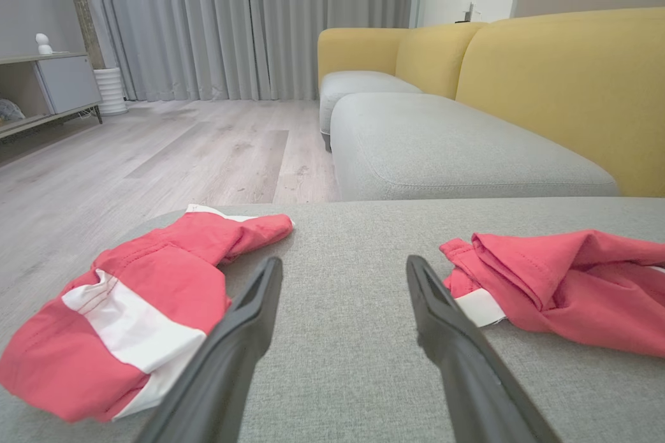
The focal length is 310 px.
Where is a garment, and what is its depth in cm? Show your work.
Position in the image: (632, 295)
Endpoints: (592, 345), (605, 233)
Size in the image = sqrt((605 - 592)^2 + (345 - 233)^2) = 113 px
Physical size ≈ 7.6 cm
Depth = focal length * physical size / size in the image = 310 * 7.6 / 113 = 20.8 cm
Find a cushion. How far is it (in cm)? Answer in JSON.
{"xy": [422, 148], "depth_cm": 69.4}
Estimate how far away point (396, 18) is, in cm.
317.9
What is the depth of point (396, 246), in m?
0.32
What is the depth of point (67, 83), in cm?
200.7
